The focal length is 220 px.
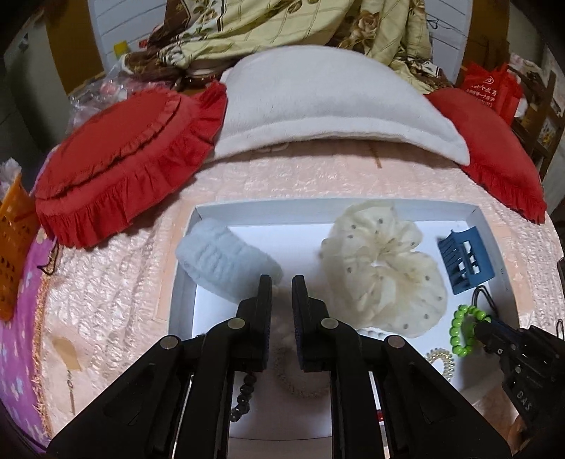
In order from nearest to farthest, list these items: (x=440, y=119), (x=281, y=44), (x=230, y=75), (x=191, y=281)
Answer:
(x=191, y=281)
(x=440, y=119)
(x=230, y=75)
(x=281, y=44)

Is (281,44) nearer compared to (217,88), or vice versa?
(217,88)

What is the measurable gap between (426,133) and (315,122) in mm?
158

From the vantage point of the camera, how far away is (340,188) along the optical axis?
242 millimetres

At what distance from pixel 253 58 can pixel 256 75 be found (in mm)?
91

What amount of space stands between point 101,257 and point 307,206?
248 millimetres

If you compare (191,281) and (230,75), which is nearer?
(191,281)

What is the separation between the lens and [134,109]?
22.5 cm

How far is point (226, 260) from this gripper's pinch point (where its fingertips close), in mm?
49

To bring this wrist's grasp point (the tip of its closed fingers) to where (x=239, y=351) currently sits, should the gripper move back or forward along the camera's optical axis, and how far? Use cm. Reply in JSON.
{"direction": "back", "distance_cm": 6.6}

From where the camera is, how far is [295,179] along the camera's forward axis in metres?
0.251

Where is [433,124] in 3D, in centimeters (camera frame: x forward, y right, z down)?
(22.0, 21.6, -14.9)

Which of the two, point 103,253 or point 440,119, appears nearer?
point 103,253

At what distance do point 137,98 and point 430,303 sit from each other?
1.505ft

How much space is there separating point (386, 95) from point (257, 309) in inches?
11.36

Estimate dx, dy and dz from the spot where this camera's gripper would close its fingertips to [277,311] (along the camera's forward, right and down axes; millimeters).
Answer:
(38, -1, 31)

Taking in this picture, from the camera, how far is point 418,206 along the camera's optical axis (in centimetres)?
19.9

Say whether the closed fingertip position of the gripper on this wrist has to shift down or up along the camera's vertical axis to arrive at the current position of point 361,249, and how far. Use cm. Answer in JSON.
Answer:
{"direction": "up", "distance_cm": 2.1}

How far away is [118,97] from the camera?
471 millimetres

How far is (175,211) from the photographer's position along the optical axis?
0.215m

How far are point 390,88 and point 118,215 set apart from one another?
0.371 m

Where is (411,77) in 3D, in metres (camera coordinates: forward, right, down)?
(0.573, 0.516, -0.605)

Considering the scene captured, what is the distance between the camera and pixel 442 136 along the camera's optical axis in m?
0.225

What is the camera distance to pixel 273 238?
208mm

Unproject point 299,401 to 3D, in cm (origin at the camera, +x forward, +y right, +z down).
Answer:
(12.8, 1.5, 13.0)

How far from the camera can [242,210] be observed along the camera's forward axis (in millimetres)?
201

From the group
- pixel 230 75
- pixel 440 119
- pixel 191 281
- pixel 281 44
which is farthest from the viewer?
pixel 281 44
